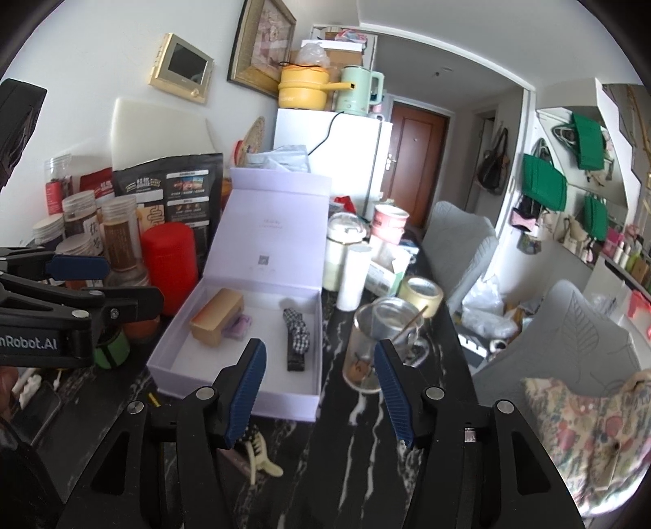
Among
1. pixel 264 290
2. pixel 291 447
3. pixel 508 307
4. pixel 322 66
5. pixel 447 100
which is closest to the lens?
pixel 291 447

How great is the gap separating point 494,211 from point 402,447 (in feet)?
6.83

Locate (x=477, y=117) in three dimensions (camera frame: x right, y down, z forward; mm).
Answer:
(1906, -1936, 2125)

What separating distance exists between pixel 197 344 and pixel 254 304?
0.14 metres

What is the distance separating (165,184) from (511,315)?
215.5cm

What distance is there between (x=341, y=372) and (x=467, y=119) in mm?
3475

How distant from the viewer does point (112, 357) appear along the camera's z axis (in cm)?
26.2

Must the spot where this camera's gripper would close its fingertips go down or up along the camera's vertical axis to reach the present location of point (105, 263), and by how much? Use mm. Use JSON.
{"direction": "up", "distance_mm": 47}

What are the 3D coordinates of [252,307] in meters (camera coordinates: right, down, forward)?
(-0.127, 0.056, 0.459)

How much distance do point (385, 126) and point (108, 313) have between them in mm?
1108

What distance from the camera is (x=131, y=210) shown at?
0.875 feet

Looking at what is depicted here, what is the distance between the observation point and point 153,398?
0.798 feet

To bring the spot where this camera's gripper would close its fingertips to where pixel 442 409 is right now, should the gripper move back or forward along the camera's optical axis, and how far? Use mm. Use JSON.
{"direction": "back", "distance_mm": 64}

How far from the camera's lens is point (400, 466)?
23.2cm

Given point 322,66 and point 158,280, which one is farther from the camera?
point 322,66

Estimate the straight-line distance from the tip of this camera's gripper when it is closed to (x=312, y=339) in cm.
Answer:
29.2

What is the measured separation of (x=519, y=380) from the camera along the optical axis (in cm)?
37.4

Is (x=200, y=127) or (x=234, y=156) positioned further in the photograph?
(x=234, y=156)

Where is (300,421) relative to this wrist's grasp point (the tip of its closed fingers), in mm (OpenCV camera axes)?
(-26, 146, 153)

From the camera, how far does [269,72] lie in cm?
75.8

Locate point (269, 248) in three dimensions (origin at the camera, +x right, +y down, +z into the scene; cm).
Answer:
(-9.5, -5.5, 46.4)

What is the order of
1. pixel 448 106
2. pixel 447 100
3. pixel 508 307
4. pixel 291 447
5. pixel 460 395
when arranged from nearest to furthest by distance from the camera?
pixel 291 447, pixel 460 395, pixel 508 307, pixel 447 100, pixel 448 106

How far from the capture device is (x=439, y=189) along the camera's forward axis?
3.27 metres

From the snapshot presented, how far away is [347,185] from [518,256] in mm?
1616

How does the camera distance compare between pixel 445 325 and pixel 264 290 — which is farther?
pixel 445 325

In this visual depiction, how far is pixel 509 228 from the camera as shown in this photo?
149.7 centimetres

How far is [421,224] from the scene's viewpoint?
12.393 feet
